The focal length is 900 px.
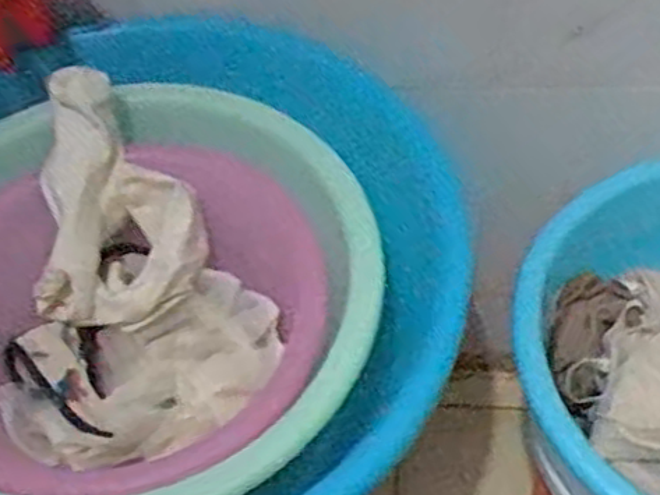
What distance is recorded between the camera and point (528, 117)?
82.9 centimetres

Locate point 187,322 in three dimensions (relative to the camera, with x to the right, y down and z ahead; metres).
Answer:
(-0.108, 0.057, 0.689)

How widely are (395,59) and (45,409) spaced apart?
410mm

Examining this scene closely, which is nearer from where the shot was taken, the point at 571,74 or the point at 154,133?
the point at 154,133

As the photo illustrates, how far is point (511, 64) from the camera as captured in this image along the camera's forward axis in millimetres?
792

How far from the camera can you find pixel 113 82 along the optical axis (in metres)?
0.697

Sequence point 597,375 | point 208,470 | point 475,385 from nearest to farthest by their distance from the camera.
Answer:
point 208,470 → point 597,375 → point 475,385

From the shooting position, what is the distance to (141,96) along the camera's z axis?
2.311ft

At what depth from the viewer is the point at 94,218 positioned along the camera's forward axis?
2.232ft

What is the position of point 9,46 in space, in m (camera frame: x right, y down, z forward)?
(-0.260, -0.163, 0.733)

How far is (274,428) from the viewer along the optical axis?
549mm

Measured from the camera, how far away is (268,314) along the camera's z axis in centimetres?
66.4

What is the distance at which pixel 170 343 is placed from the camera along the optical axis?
2.215 feet

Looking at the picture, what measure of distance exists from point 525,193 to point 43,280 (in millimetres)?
464

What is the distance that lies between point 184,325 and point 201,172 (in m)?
0.124

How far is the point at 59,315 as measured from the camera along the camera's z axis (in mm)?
709

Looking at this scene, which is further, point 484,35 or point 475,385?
point 475,385

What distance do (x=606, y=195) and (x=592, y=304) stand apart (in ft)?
0.289

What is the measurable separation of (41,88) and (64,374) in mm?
217

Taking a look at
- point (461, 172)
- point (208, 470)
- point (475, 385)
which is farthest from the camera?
point (475, 385)

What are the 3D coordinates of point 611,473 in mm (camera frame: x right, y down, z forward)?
(194, 156, 618)

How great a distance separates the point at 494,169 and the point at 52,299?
0.428 meters

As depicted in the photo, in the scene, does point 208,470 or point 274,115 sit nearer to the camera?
point 208,470
